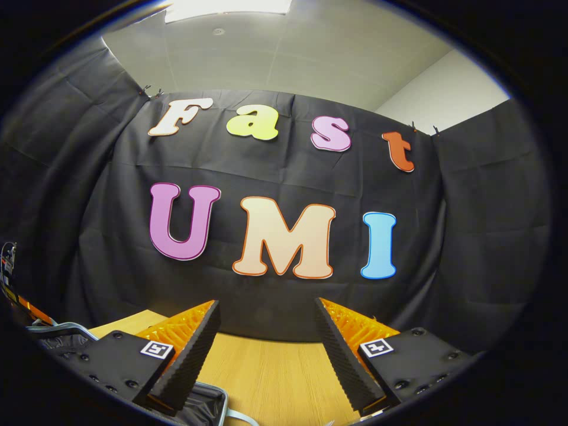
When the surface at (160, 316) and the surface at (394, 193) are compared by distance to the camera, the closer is the surface at (160, 316).
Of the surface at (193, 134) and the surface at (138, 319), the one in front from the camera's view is the surface at (138, 319).
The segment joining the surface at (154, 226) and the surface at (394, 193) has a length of 42 inches.
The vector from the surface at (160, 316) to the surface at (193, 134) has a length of 37 inches.
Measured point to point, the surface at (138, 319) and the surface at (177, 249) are 16 inches apart.
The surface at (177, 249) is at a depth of 23 inches.
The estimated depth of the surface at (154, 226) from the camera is 23 inches.
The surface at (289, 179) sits 29 inches from the camera.
